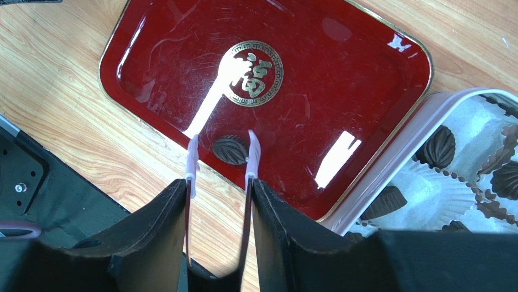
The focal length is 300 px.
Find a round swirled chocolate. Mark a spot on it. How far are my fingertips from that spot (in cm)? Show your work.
Where the fingertips would meet: at (217, 187), depth ≈ 14.9 cm
Round swirled chocolate: at (229, 147), depth ≈ 25.4 cm
Ahead = object depth - fingertip depth = 25.4 - 14.9 = 10.5 cm
Right of the fingertips ≈ 1.0 cm
Down from the fingertips ≈ -2.2 cm
Total distance = sqrt(ahead^2 + right^2 + down^2) = sqrt(10.5^2 + 1.0^2 + (-2.2)^2) = 10.8 cm
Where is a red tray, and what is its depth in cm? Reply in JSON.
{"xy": [326, 93], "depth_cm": 24.6}
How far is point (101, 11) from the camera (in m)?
0.281
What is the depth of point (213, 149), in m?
0.259
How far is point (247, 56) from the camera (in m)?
0.255
